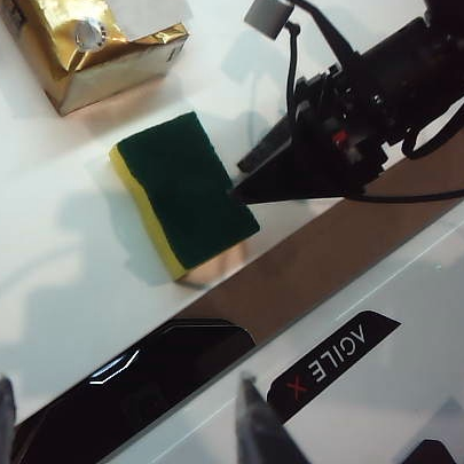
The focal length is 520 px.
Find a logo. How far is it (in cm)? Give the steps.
Pixel: (330, 360)
Opposite edges: (318, 344), (342, 373)
Apparent size = √((342 - 318)² + (373 - 344)²) = 38 px
Actual size ≈ 2.8 cm
Depth = focal length × actual size / apparent size = 520 × 2.8 / 38 = 38.3 cm
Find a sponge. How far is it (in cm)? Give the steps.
Pixel: (170, 166)
Opposite edges: (146, 129), (217, 255)
Apparent size = √((217 - 146)² + (255 - 129)²) = 145 px
Actual size ≈ 10.2 cm
Depth = focal length × actual size / apparent size = 520 × 10.2 / 145 = 36.6 cm
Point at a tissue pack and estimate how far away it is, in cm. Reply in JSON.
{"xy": [60, 22], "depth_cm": 34.0}
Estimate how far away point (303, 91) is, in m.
0.392
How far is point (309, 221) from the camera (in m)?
0.429
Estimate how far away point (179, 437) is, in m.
0.346
